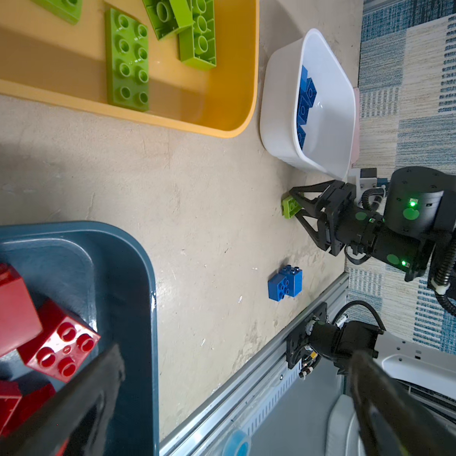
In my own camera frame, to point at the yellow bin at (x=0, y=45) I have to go up.
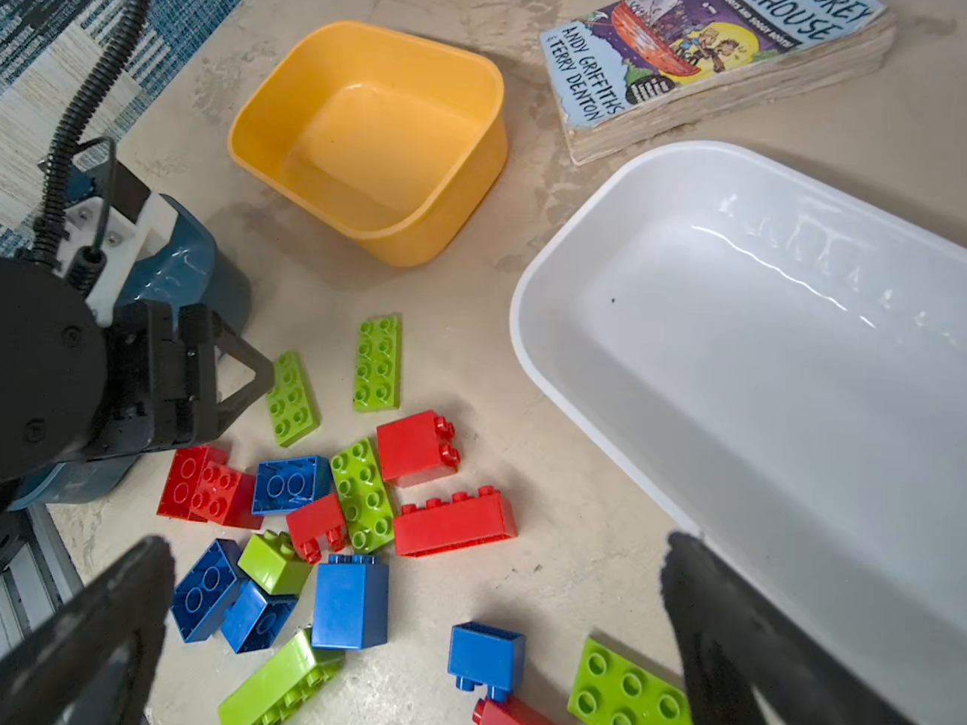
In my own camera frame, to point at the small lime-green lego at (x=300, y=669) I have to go down.
